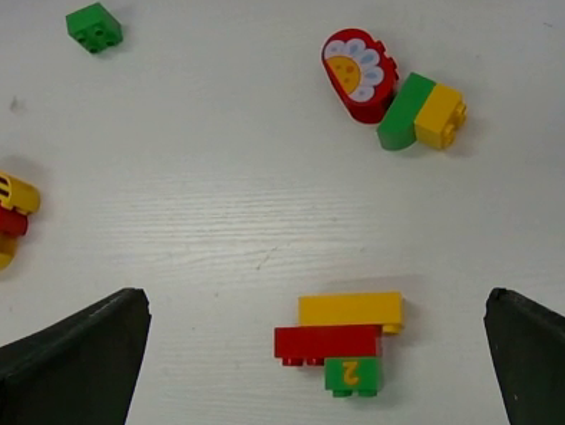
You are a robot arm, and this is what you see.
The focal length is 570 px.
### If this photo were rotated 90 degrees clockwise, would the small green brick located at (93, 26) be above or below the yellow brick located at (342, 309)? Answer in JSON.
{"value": "above"}

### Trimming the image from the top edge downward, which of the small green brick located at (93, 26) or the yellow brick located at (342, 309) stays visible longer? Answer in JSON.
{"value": "the yellow brick"}

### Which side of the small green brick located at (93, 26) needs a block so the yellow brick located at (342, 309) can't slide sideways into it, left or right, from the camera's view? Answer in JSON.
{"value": "right"}

